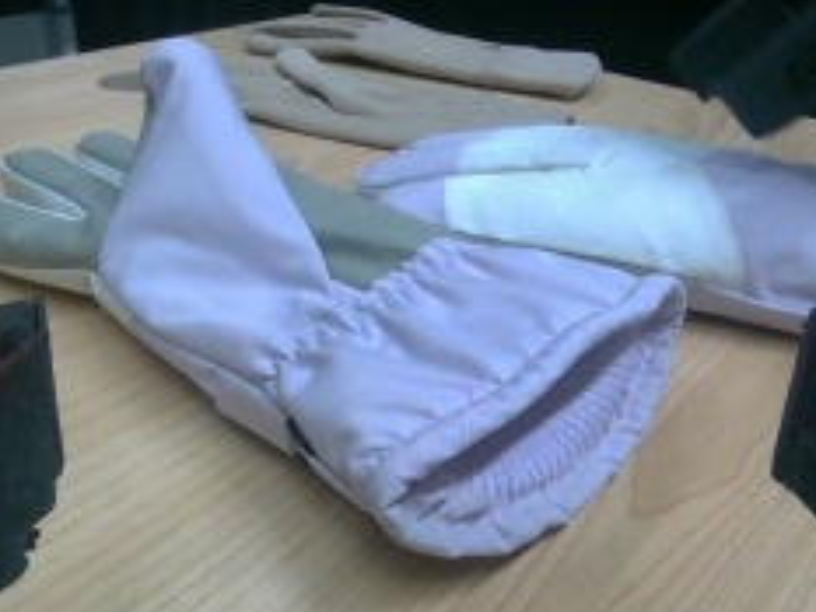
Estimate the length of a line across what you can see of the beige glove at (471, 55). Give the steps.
Actual size ~ 23.6 cm
Edge pixels: (266, 24), (595, 74)
Size in pixels = sqrt((595 - 266)**2 + (74 - 24)**2) = 333 px
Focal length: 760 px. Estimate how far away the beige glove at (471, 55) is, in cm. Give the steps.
Depth = focal length * actual size / size in pixels = 760 * 23.6 / 333 = 53.9 cm
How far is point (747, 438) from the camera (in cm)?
20.0
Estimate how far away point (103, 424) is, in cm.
19.9
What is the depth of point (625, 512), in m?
0.178
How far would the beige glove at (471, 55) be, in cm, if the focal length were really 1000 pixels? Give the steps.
Depth = focal length * actual size / size in pixels = 1000 * 23.6 / 333 = 70.9 cm
